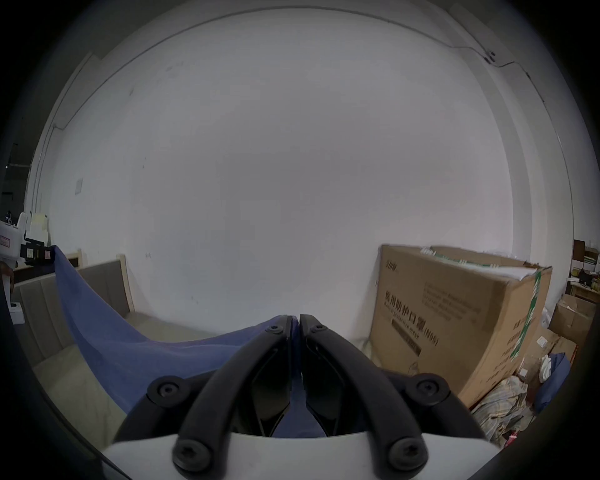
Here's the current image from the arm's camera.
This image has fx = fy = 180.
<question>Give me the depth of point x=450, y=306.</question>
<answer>12.3in</answer>
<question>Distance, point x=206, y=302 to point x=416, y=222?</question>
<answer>44.3in</answer>
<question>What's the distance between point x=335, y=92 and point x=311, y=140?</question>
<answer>13.7in</answer>
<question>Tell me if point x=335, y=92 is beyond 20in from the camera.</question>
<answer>Yep</answer>
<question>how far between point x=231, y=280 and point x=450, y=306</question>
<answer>33.2in</answer>
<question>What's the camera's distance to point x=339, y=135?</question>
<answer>28.8in</answer>
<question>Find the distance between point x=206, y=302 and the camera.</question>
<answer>31.6in</answer>
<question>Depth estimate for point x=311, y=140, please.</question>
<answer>29.0in</answer>
